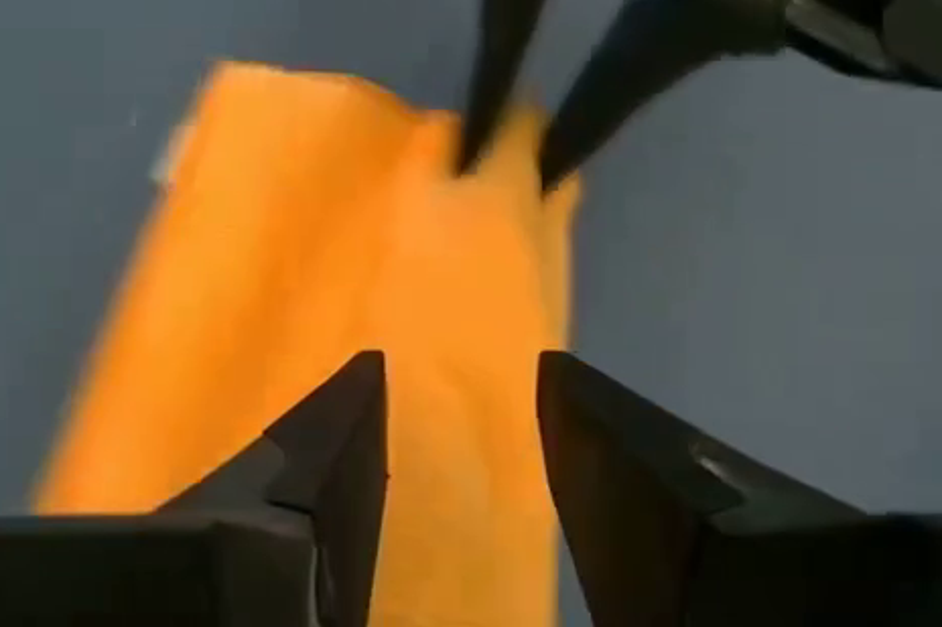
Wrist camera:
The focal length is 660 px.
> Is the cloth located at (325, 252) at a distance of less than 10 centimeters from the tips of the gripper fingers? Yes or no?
Yes
